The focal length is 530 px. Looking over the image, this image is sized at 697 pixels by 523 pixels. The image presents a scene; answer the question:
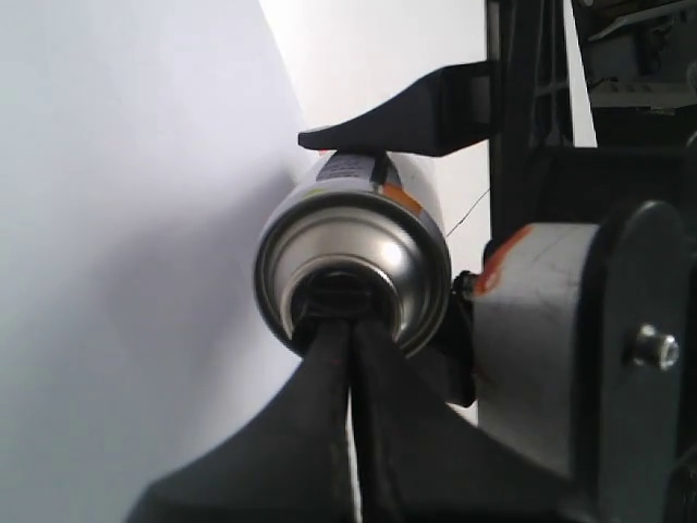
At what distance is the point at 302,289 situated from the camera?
0.134 m

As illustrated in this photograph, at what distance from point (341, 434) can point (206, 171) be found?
20.1 cm

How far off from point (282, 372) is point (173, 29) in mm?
176

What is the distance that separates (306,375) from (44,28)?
0.606 ft

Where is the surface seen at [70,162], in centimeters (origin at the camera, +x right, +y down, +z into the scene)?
(-10.6, -2.9, 20.9)

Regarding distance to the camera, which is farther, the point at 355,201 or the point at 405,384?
the point at 355,201

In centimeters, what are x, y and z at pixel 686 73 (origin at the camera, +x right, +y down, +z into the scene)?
(213.2, -102.8, 339.3)

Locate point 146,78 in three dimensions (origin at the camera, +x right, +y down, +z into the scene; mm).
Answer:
(-86, -68, 232)

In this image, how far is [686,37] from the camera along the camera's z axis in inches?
134.48

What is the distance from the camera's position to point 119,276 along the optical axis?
22.2 cm

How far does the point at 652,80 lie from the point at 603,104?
378mm

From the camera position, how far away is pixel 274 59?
11.25 inches

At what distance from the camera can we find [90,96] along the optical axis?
0.215m

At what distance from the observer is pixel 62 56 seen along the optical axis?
0.207 m

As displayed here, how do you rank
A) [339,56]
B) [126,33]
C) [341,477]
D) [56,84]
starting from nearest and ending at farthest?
[341,477]
[56,84]
[126,33]
[339,56]

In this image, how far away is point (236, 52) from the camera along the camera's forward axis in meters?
0.268

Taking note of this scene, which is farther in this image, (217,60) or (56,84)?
(217,60)

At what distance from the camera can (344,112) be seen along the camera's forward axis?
0.325 metres

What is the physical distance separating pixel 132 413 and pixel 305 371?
6.55 inches

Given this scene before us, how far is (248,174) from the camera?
0.271 meters

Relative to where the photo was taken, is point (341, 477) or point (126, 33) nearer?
point (341, 477)

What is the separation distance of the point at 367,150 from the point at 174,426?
15.2 cm

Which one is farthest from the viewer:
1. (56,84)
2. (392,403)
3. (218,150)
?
(218,150)
